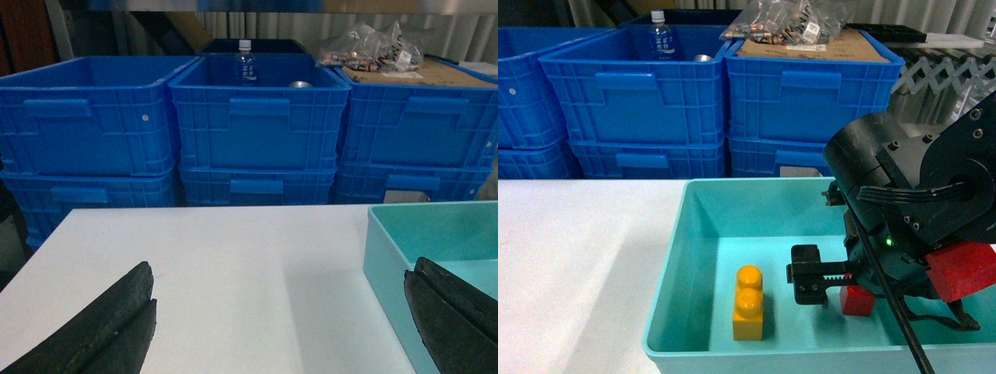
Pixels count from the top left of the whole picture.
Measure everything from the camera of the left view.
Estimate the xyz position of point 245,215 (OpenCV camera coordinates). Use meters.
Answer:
(-0.021, 0.035, 0.568)

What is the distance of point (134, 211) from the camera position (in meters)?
0.576

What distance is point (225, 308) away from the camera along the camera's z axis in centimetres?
39.3

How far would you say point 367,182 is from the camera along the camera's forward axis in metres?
0.664

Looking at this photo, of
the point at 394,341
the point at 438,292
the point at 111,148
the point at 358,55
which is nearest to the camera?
the point at 438,292

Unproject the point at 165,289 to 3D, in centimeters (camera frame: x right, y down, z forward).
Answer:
(-12.3, 12.5, 42.1)

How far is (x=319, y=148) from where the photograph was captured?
592 millimetres

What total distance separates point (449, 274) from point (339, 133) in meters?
0.582

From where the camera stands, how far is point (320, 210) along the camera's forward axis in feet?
1.917

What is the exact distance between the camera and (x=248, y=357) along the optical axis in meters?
0.337

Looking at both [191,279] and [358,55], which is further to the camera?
[358,55]

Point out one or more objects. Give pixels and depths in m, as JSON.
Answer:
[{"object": "white table", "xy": [233, 273], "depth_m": 0.448}]

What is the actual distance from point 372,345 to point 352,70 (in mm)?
600

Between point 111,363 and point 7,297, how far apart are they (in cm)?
44.9

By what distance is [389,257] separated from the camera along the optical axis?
35.5 centimetres

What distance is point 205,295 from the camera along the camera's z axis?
41.1cm

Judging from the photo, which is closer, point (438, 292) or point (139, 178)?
point (438, 292)

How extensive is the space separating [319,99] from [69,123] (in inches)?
16.59
